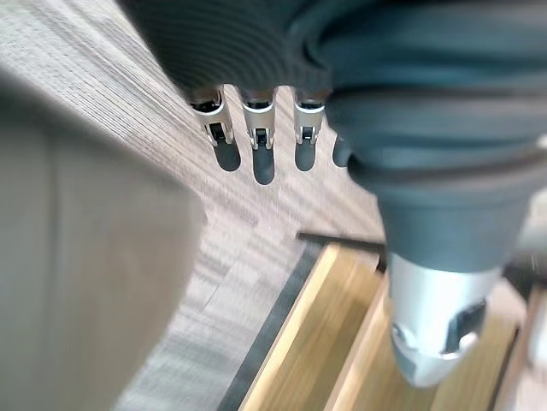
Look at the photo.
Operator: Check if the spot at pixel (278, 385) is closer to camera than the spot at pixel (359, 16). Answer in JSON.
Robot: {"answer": false}
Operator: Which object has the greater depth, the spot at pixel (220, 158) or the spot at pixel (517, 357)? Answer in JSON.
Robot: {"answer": "spot at pixel (517, 357)"}
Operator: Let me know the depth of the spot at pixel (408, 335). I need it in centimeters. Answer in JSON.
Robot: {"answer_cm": 6.5}
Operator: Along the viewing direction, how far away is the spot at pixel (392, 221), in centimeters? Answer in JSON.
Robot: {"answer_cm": 5.4}
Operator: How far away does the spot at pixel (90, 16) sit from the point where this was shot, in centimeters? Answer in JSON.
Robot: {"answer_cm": 39.4}
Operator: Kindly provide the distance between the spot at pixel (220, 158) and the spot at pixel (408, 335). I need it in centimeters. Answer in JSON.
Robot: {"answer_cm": 14.0}
